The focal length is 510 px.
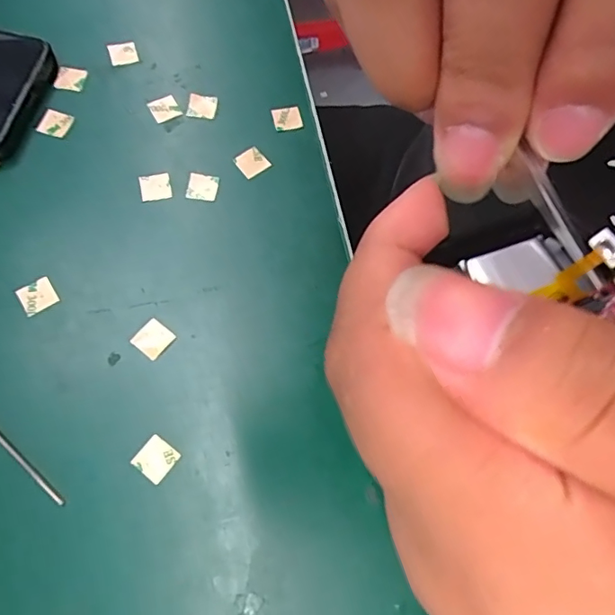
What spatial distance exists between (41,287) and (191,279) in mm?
70

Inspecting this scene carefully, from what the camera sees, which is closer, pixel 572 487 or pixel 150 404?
pixel 572 487

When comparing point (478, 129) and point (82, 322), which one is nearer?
point (478, 129)

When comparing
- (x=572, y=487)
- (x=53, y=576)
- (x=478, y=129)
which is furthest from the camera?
(x=53, y=576)

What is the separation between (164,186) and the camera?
0.268 metres

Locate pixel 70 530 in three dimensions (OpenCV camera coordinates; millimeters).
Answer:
(-96, 90, 207)

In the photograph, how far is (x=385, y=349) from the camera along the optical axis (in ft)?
0.275

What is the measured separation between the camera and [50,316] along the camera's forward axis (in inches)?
9.49

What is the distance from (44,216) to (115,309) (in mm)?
69

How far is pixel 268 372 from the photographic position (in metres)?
0.237

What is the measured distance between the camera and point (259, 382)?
23.5 cm

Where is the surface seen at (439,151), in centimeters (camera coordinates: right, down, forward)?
(2.9, -3.4, 11.2)

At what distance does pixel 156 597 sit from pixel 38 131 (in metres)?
0.237

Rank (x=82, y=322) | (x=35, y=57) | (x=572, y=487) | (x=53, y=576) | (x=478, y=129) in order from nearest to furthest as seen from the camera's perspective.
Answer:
(x=572, y=487)
(x=478, y=129)
(x=53, y=576)
(x=82, y=322)
(x=35, y=57)

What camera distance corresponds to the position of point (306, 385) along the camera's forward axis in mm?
236

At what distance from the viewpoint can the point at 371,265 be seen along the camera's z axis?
3.78 inches

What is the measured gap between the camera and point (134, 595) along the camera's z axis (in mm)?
202

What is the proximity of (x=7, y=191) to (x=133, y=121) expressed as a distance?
75mm

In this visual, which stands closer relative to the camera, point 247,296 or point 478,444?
point 478,444

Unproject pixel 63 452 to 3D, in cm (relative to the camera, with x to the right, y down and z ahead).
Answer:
(-10.4, 6.2, 21.8)

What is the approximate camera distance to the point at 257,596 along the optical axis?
20.5 centimetres

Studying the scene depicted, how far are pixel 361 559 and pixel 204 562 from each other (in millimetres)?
65

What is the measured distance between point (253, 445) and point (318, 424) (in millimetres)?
31
